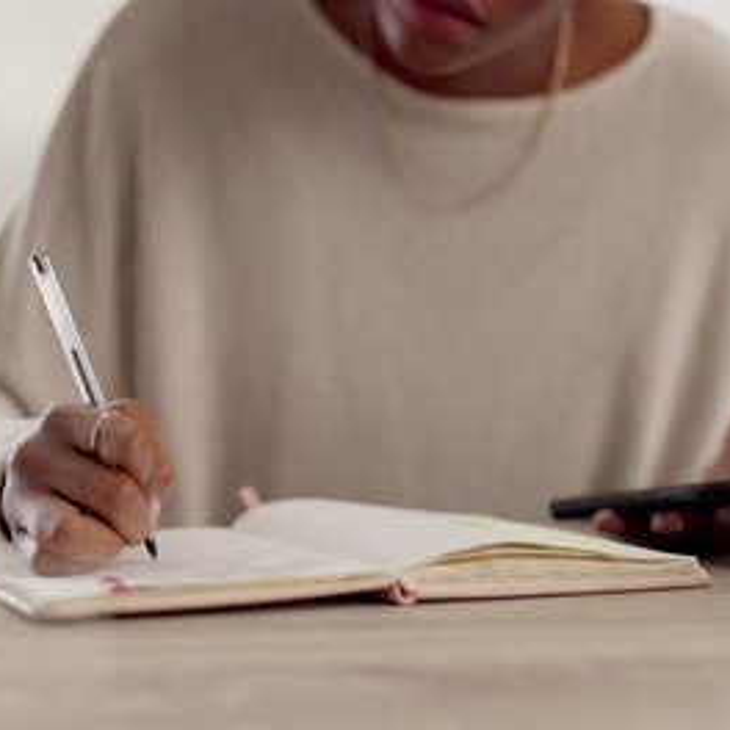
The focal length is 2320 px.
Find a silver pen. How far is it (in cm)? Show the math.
Location: (73, 347)
Edge pixels: (37, 255), (156, 557)
Size in the image = sqrt((156 - 37)^2 + (557 - 255)^2) = 325 px
Physical size ≈ 14.4 cm
Depth = focal length * physical size / size in the image = 2320 * 14.4 / 325 = 102.8 cm
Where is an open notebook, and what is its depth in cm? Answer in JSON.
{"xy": [327, 562], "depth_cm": 95.0}
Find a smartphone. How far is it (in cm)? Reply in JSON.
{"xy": [703, 493], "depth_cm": 107.7}
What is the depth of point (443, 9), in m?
1.420
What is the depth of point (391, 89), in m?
1.565
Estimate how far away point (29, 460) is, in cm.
100.1
